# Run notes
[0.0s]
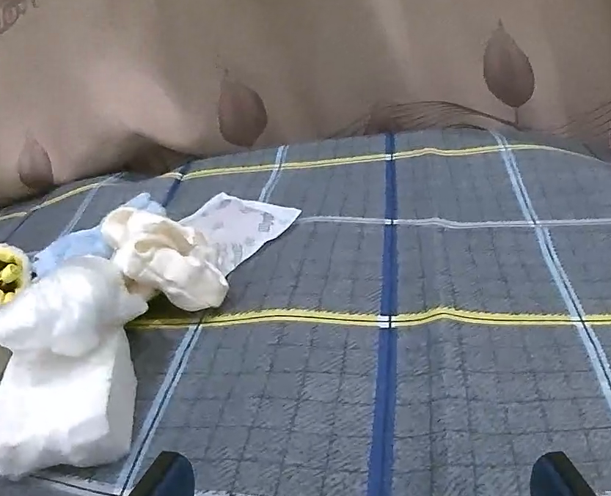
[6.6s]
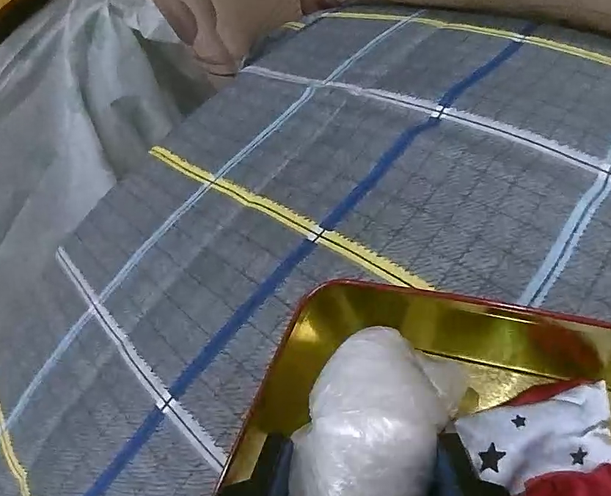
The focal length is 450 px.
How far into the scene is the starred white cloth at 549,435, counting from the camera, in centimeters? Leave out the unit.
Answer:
10.2
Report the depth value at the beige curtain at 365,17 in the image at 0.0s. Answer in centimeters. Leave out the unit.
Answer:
36.7
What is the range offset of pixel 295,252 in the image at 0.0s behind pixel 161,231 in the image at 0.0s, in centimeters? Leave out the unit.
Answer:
4.8
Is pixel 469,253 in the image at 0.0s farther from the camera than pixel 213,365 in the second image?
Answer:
Yes.
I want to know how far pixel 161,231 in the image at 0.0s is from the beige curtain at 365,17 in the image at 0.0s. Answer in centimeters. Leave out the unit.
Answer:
26.6
